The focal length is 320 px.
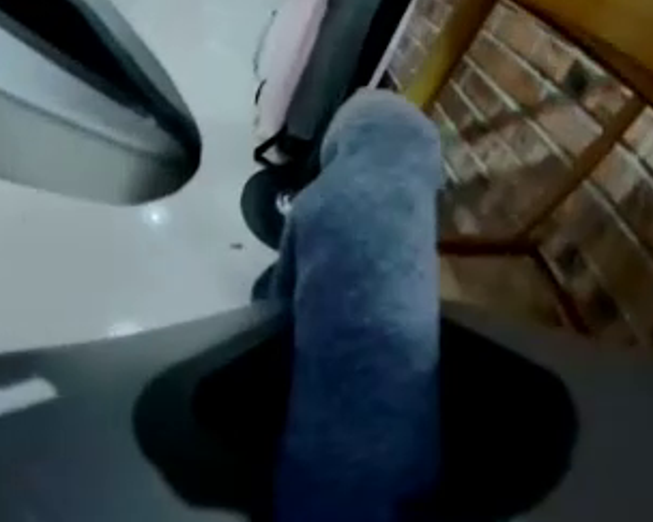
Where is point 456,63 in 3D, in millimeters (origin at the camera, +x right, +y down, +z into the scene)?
(71, -103, 143)

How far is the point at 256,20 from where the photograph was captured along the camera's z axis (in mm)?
1361

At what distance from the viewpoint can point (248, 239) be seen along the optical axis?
739 mm

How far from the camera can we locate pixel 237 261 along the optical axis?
0.70 m

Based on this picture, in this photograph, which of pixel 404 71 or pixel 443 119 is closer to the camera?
pixel 443 119

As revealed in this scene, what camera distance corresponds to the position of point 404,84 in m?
0.70

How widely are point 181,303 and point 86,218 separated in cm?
27.3

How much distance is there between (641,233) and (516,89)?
286mm

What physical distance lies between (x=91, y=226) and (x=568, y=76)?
88.7 cm

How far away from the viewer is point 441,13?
21.96 inches

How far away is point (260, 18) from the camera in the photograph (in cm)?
139.6

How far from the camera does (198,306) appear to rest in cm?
62.8

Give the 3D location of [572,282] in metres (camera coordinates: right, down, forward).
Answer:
(0.302, 0.047, 0.357)

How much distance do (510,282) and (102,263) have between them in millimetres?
671

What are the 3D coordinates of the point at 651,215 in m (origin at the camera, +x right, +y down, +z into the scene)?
(0.348, -0.018, 0.258)

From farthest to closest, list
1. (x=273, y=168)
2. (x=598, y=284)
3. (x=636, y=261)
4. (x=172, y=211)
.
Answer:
(x=273, y=168) → (x=172, y=211) → (x=598, y=284) → (x=636, y=261)

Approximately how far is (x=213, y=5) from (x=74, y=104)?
1851mm

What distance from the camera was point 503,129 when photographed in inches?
17.24

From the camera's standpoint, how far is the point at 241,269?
0.70 meters

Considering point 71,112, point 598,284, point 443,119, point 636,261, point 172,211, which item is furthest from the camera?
point 172,211

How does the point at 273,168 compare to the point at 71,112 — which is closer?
the point at 71,112

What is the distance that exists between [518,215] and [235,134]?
785mm
